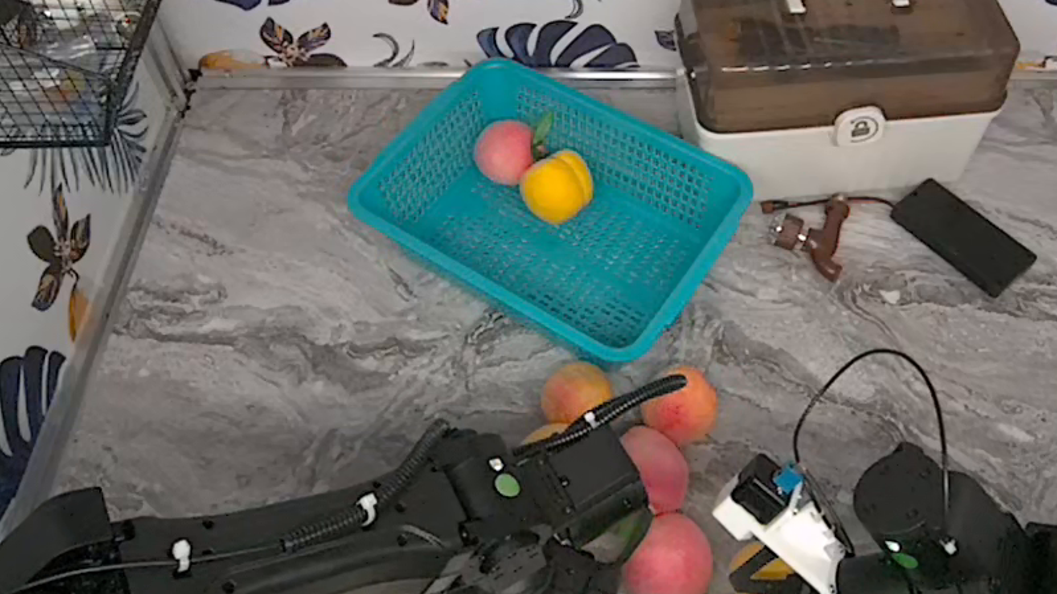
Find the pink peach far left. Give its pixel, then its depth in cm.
(503, 150), 108.6 cm
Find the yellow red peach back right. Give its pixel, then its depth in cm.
(558, 185), 105.3 cm
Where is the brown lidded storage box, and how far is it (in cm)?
(872, 77), 99.4 cm
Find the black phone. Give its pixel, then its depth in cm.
(991, 259), 106.3 cm
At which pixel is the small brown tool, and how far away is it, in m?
(791, 233), 1.056 m
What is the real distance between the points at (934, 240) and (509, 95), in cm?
49.6
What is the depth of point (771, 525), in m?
0.64
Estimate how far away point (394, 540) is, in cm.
52.5
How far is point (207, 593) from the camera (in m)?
0.45
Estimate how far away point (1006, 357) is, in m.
1.00
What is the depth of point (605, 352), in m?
0.89
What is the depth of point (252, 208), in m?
1.12
